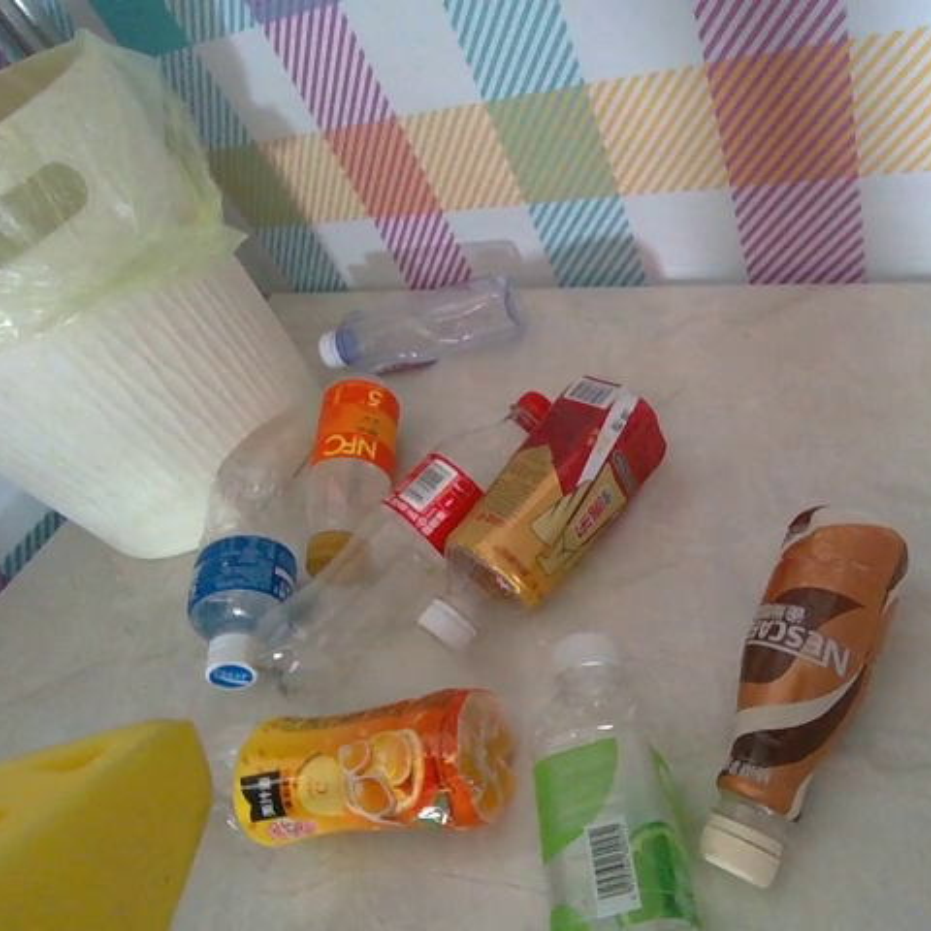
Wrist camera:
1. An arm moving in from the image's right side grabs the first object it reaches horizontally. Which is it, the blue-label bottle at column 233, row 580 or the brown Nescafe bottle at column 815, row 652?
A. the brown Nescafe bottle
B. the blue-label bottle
A
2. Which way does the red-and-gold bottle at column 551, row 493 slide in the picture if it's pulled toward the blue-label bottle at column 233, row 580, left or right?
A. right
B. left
B
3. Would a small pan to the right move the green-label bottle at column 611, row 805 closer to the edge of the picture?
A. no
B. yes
A
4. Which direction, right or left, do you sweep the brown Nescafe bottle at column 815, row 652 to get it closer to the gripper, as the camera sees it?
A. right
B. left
B
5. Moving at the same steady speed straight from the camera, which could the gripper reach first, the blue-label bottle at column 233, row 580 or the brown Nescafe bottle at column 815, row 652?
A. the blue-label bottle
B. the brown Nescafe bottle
B
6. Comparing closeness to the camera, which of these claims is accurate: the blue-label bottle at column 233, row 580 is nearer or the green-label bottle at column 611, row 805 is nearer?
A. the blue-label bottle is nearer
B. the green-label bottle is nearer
B
